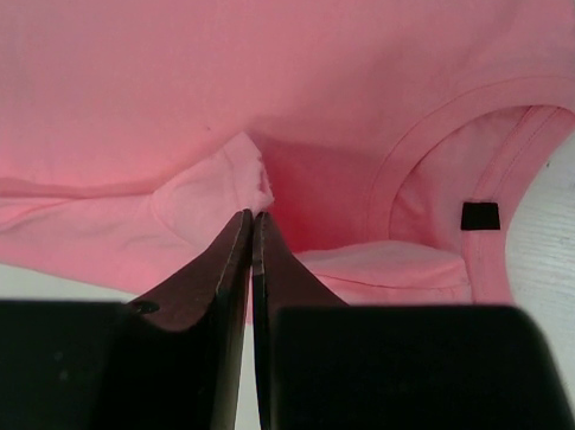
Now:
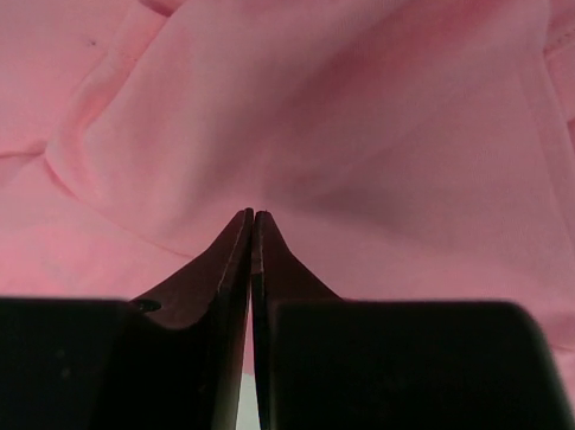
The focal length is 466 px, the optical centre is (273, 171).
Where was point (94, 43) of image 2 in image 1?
[210, 128]
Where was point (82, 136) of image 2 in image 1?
[197, 173]
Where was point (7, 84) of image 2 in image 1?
[161, 149]
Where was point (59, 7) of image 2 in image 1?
[197, 111]
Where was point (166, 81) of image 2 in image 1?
[244, 142]
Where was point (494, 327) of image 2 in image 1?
on the gripper
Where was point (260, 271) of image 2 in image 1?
on the gripper
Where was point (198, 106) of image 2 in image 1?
[258, 153]
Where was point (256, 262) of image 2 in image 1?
on the gripper
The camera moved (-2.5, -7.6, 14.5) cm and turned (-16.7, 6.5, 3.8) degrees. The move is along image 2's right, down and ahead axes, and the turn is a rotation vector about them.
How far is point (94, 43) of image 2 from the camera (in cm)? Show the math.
Same point in image 1: (210, 128)
Lens distortion: small
Corrected for the turn = (210, 128) rotated by (16.7, -6.5, -3.8) degrees = (140, -13)
Disparity in y = -13 - 43 = -56 px
Pixels from centre = -13 - 171 = -184 px
Depth = (focal length * move down - pixels from centre * move ahead) / disparity = (466 * (-7.6) - (-184) * 14.5) / (-56) = (-3541.6 - (-2668)) / (-56) = -873.6 / (-56) = 15.6 cm
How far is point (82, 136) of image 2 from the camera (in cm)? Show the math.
Same point in image 1: (197, 173)
Lens distortion: small
Corrected for the turn = (197, 173) rotated by (16.7, -6.5, -3.8) degrees = (132, 39)
Disparity in y = 39 - 136 = -97 px
Pixels from centre = 39 - 171 = -132 px
Depth = (focal length * move down - pixels from centre * move ahead) / disparity = (466 * (-7.6) - (-132) * 14.5) / (-97) = (-3541.6 - (-1914)) / (-97) = -1627.6 / (-97) = 16.8 cm
